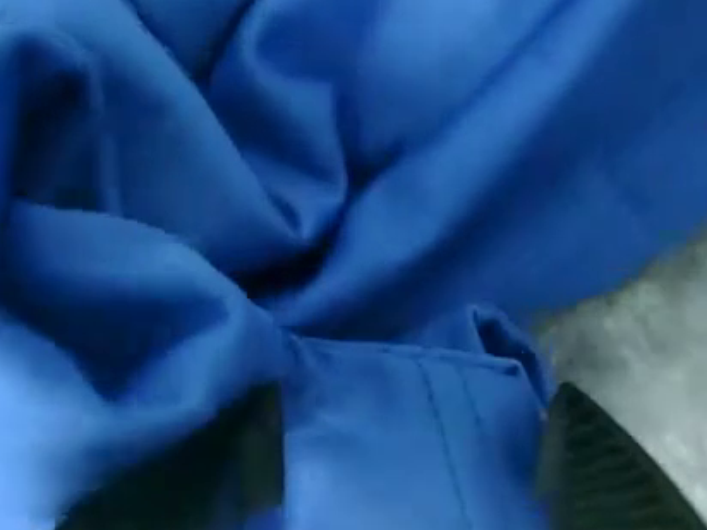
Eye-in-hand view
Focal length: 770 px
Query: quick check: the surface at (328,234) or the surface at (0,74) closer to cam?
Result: the surface at (0,74)
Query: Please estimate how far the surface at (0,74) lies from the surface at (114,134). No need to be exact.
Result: 1 inch
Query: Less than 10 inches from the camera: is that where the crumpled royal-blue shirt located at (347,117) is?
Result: yep
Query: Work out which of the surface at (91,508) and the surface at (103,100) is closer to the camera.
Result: the surface at (91,508)
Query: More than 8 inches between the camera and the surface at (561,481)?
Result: nope
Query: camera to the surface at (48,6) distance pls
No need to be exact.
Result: 5 inches
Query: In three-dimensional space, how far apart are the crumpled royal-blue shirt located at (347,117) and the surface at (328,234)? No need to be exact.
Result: 1 inch
